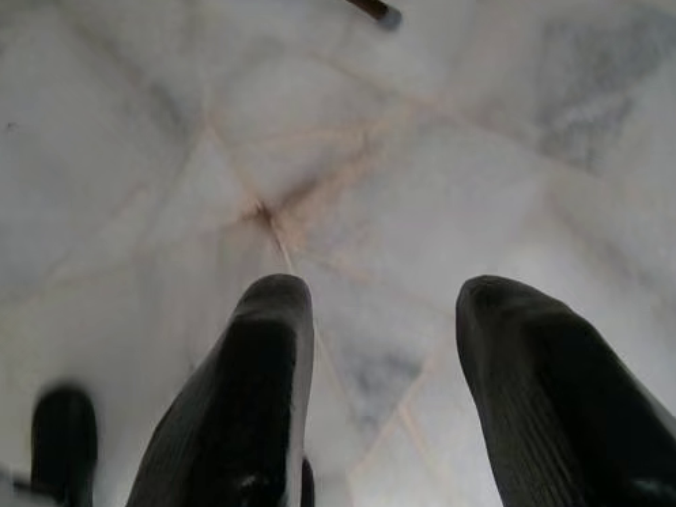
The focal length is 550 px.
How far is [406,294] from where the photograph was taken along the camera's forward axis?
66.8 cm

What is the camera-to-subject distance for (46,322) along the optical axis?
660 millimetres

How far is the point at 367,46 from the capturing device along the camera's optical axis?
74.5 centimetres

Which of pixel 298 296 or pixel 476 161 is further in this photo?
pixel 476 161

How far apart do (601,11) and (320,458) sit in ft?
2.367

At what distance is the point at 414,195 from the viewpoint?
0.697 m

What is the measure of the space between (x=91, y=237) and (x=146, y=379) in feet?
0.641

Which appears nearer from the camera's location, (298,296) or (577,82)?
(298,296)

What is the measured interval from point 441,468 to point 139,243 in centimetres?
45.1

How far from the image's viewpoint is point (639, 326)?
0.659m

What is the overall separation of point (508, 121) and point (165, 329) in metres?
0.509

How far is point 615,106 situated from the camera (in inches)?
29.12

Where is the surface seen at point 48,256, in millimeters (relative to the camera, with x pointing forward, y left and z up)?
(676, 370, -4)

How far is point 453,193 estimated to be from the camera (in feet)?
2.290

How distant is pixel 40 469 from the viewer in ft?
1.807

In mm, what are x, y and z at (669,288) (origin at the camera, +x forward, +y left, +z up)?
(669, -389, -42)

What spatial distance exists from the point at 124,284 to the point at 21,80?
34.6 centimetres

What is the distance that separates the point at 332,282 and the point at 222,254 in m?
0.141

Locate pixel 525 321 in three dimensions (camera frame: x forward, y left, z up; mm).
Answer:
(78, -26, -9)

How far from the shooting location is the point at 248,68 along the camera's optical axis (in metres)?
0.733
